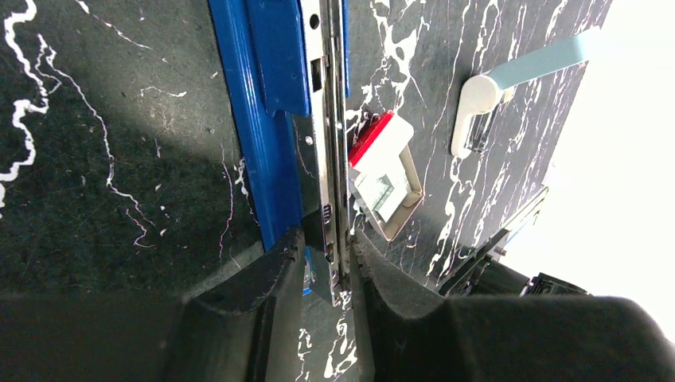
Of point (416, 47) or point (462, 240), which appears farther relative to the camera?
point (462, 240)

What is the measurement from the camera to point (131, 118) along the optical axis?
96mm

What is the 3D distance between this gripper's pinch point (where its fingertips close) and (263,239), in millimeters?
27

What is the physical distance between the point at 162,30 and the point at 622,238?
0.730 meters

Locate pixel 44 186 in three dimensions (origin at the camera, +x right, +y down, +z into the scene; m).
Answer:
(-0.074, -0.002, 0.087)

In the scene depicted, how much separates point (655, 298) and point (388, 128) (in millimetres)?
682

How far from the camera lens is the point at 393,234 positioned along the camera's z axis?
21.2 centimetres

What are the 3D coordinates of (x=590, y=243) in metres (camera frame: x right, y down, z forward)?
(0.465, 0.089, 0.610)

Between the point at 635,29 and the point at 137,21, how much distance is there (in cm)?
65.0

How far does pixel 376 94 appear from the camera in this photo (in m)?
0.172

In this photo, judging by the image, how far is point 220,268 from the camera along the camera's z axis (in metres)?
0.141

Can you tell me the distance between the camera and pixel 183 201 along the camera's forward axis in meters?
0.117

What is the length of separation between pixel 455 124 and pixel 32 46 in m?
0.235

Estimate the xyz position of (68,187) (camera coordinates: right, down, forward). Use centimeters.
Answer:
(-7.1, -0.2, 9.1)

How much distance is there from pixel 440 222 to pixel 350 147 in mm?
170

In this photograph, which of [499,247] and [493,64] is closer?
[493,64]

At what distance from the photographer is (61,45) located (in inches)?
3.13

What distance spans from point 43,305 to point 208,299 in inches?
1.64

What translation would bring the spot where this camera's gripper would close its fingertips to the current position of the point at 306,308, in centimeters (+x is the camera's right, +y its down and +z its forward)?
(-1.2, 4.9, 5.1)

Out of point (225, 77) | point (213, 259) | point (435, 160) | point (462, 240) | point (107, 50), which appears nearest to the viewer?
point (107, 50)

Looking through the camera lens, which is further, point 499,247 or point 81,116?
point 499,247

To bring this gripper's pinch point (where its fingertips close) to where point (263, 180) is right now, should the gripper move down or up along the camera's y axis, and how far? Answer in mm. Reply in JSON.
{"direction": "up", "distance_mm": 23}

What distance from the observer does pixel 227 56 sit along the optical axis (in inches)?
4.14

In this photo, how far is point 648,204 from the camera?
53.4 centimetres

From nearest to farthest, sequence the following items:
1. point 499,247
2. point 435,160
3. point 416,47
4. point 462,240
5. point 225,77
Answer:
point 225,77 < point 416,47 < point 435,160 < point 462,240 < point 499,247

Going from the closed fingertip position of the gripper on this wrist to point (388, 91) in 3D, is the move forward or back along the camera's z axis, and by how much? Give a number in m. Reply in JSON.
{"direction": "forward", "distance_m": 0.028}

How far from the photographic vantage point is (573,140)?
0.577m
